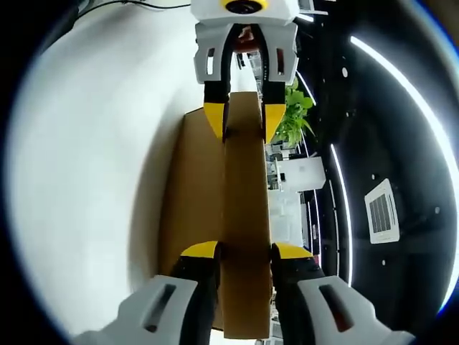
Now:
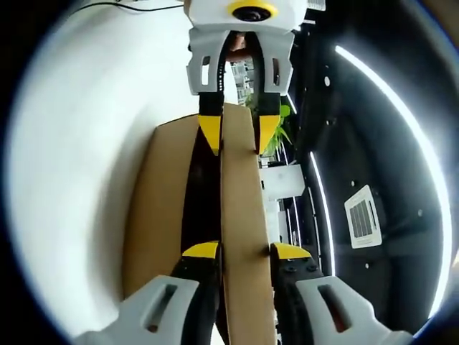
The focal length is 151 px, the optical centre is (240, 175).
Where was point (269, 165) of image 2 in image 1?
[290, 157]
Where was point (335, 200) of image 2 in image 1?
[355, 193]
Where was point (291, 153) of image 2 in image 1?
[312, 145]
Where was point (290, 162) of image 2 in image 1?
[310, 154]
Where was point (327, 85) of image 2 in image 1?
[345, 76]
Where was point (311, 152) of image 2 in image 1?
[332, 144]
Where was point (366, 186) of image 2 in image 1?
[386, 180]
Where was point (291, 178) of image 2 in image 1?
[312, 171]
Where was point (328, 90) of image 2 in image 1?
[347, 82]
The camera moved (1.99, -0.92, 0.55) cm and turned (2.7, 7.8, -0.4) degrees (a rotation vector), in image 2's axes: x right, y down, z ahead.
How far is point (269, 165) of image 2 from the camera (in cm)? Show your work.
In image 1: (290, 157)
Lens distortion: small
With the camera's turn undone = (290, 157) rotated by (-2.7, -7.8, 0.4) degrees = (268, 165)
Shift in x = 268 - 269 = -1 px, too small to triangulate
Estimated depth ≈ 546.4 cm
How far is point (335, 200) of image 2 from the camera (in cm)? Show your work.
In image 1: (355, 193)
Lens distortion: too large to triangulate
Estimated depth ≈ 305.4 cm
